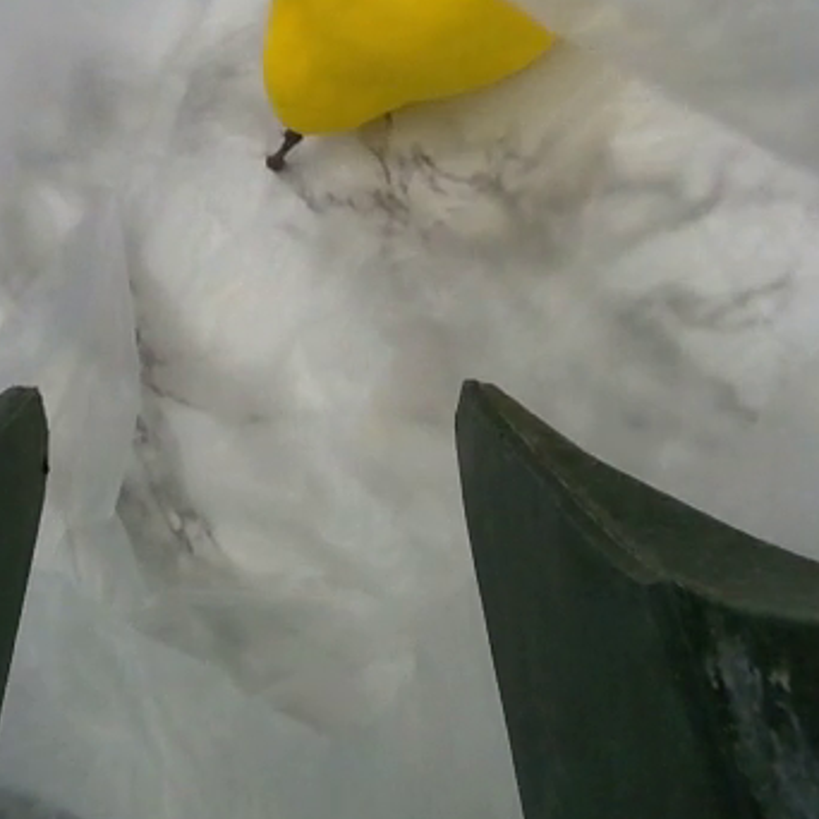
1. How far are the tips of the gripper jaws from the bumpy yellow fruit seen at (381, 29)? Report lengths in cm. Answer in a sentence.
The gap between the jaw tips and the bumpy yellow fruit seen at (381, 29) is about 10.9 cm.
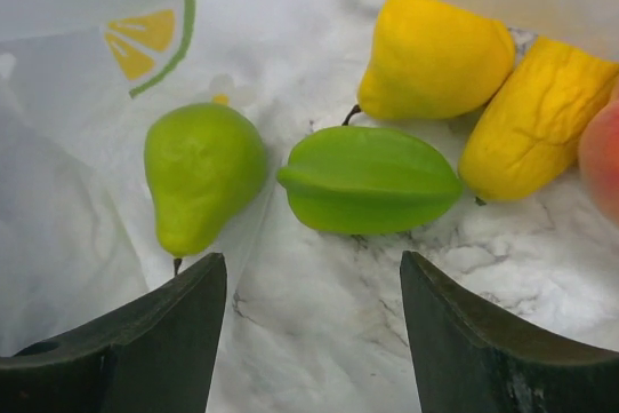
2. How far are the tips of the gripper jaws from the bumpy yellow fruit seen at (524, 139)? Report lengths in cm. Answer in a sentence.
The gap between the jaw tips and the bumpy yellow fruit seen at (524, 139) is about 11.3 cm.
